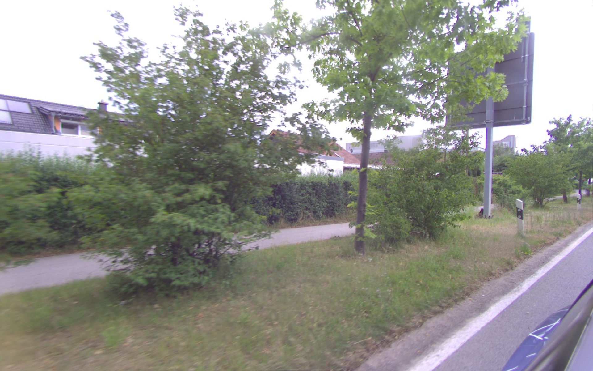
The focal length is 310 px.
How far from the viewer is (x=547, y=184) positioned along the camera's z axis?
16.8 meters

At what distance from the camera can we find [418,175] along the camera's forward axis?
25.2 feet

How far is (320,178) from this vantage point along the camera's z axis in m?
12.3

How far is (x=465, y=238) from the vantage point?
294 inches

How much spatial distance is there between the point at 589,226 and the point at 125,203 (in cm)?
1409

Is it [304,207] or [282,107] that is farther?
[304,207]

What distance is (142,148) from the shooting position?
3.42m

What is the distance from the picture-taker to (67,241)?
6.96m

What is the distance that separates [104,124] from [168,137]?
1.16 m

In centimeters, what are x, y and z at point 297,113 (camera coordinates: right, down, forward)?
(6, -77, 360)

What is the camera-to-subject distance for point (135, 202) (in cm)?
317

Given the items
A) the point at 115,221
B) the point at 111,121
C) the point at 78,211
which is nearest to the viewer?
the point at 78,211

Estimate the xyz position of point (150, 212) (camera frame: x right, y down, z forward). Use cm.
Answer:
(-168, 35, 363)

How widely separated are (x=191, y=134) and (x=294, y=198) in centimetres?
812

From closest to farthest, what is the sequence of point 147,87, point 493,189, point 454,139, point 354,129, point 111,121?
1. point 147,87
2. point 111,121
3. point 354,129
4. point 454,139
5. point 493,189

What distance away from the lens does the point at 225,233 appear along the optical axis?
9638 mm

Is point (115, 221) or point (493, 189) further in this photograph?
point (493, 189)

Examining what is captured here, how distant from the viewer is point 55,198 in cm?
284

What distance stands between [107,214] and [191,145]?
1256 mm

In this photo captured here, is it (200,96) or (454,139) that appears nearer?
(200,96)

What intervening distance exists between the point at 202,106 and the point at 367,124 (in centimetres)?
337

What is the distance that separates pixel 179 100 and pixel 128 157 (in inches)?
38.2

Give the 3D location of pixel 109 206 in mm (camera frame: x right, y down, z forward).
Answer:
(-2167, 280, 3624)
